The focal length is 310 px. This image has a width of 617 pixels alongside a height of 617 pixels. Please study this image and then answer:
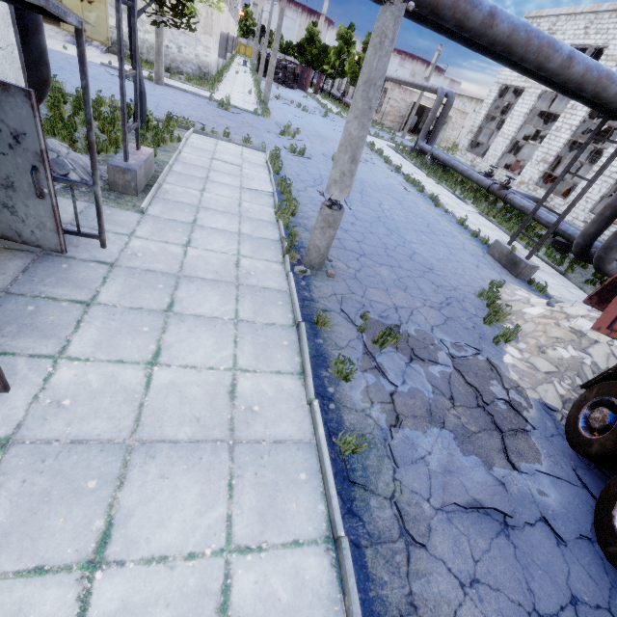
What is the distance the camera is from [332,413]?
4.13 m

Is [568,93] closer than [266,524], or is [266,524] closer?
[266,524]

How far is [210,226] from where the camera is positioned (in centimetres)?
703

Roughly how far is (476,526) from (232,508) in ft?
9.11

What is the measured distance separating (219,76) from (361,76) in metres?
28.8

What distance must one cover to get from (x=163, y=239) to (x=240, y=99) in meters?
22.2

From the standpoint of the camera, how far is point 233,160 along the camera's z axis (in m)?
11.1

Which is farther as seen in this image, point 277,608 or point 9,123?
point 9,123

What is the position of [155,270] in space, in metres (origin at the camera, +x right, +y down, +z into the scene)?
(-2.62, -0.65, 5.28)

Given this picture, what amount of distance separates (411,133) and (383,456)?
55.7 m

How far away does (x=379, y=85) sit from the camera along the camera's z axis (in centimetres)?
521

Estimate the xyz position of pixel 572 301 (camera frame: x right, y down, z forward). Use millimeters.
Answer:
(9008, -247, 10539)

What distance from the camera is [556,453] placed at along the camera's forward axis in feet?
15.6

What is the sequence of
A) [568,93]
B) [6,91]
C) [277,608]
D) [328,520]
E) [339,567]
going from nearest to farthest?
[277,608], [339,567], [328,520], [6,91], [568,93]

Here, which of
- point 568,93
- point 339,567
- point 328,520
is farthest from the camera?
point 568,93

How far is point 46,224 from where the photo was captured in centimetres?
446

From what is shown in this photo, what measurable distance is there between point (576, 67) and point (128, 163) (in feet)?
33.1

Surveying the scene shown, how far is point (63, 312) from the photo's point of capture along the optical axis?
4.07m

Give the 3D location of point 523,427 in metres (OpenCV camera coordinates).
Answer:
(3.48, 1.92, 4.98)

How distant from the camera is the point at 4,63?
4.62 metres

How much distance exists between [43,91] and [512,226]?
65.0 feet

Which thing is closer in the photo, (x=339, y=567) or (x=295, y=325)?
(x=339, y=567)

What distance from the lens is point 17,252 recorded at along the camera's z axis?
466 centimetres
